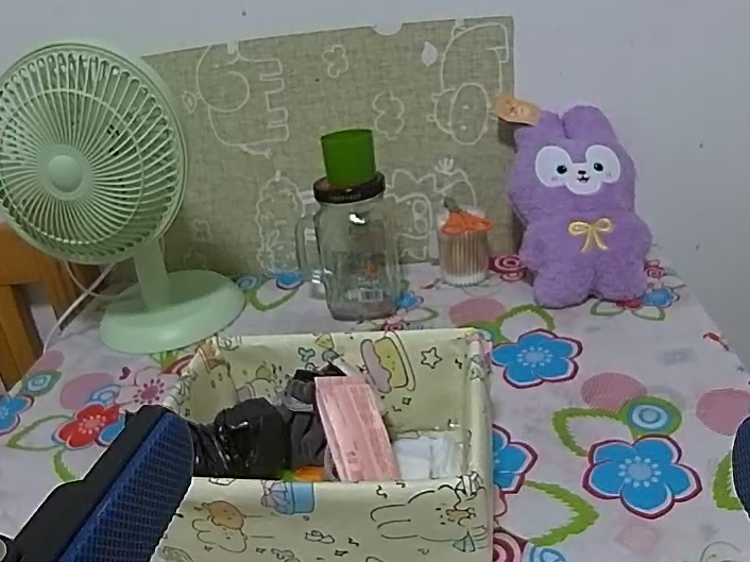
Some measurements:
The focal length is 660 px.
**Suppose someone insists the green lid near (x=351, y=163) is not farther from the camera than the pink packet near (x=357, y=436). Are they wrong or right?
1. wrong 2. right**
1. wrong

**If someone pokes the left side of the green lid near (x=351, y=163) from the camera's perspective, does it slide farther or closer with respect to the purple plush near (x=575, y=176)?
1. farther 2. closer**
2. closer

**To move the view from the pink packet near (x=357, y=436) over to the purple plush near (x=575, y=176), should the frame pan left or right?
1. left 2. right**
2. right

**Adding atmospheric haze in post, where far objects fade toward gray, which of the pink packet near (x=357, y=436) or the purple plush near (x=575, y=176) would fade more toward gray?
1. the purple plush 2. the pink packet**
1. the purple plush

